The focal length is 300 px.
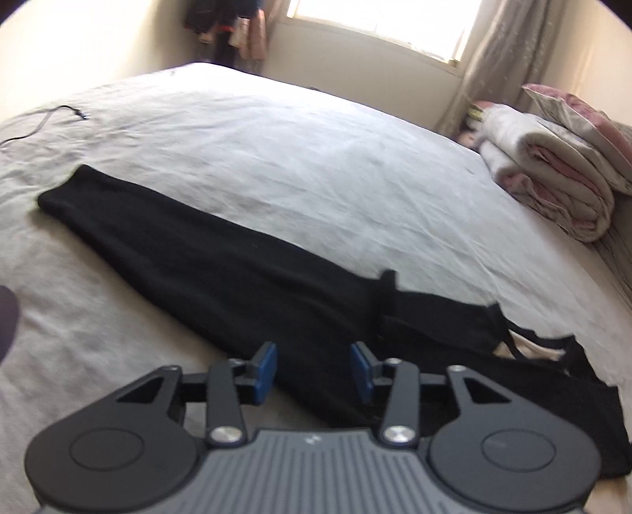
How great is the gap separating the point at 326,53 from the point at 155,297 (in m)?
2.415

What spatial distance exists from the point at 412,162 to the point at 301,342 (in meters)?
0.581

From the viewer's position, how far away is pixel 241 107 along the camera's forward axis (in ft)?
2.107

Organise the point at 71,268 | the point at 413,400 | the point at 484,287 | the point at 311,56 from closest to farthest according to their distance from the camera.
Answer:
the point at 413,400 → the point at 71,268 → the point at 484,287 → the point at 311,56

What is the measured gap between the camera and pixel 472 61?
4.870 feet

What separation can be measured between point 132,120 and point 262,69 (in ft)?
6.820

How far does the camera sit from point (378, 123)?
87.6 centimetres

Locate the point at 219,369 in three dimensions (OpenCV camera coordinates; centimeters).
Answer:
(-3.2, 3.1, 9.5)

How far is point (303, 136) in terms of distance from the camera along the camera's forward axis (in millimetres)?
555

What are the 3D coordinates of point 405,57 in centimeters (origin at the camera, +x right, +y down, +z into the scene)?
(71.2, -169.5, 171.3)

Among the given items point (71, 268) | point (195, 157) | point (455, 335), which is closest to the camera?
point (71, 268)

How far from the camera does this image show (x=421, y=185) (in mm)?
515

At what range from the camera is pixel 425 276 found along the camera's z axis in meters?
0.297

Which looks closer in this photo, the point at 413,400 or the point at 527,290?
the point at 413,400

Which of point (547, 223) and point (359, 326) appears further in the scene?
point (547, 223)

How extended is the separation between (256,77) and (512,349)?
144.5 cm

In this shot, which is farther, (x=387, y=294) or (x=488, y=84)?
(x=488, y=84)

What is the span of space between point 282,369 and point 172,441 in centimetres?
11.9

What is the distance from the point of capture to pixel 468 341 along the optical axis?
0.234 metres

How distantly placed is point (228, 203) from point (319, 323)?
17.2 centimetres

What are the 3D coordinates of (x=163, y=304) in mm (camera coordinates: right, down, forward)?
(-103, 18, 186)

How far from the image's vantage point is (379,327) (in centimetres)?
22.3

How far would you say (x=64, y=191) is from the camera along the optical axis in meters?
0.236
